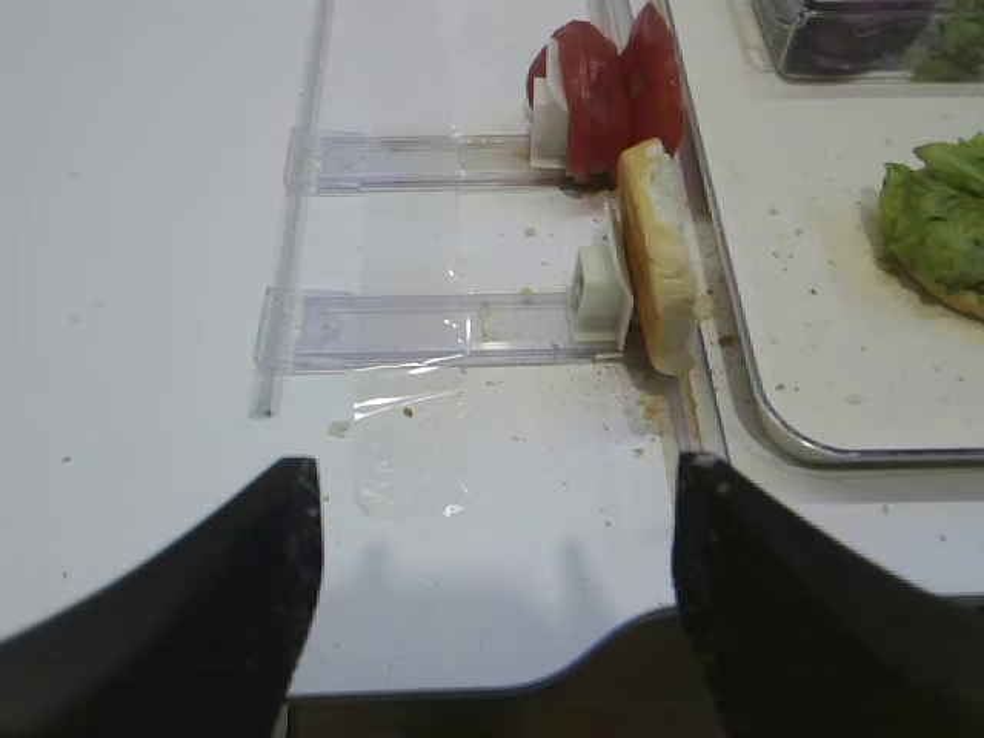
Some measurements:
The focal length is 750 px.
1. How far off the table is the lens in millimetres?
approximately 274 mm
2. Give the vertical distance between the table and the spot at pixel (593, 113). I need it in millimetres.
approximately 47 mm
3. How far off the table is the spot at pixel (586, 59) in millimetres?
approximately 58 mm
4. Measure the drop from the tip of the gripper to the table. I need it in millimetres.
approximately 157 mm
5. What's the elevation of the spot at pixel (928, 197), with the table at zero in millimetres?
approximately 29 mm
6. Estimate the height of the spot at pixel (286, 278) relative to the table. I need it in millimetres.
approximately 0 mm
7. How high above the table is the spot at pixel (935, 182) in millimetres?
approximately 28 mm
